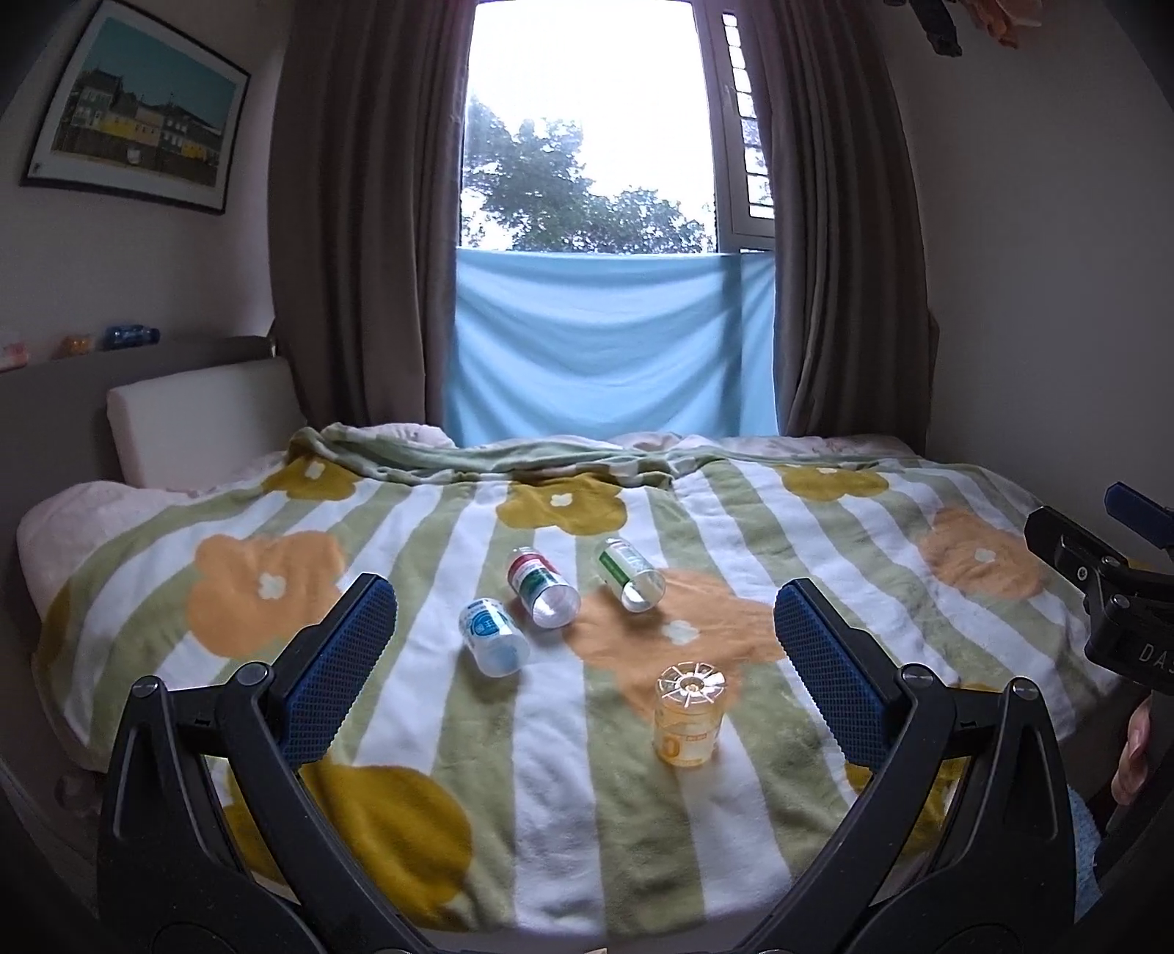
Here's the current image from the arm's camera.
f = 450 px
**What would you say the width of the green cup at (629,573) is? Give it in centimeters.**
Probably around 6 centimeters.

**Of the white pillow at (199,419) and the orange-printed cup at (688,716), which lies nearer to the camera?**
The nearer one is the orange-printed cup.

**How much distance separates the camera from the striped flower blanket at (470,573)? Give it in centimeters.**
63 centimeters or so.

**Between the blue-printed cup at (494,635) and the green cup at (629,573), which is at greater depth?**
My answer is the green cup.

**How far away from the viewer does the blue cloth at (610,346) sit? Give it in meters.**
1.40 meters from the camera.

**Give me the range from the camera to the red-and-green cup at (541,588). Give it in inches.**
Depth: 20 inches.

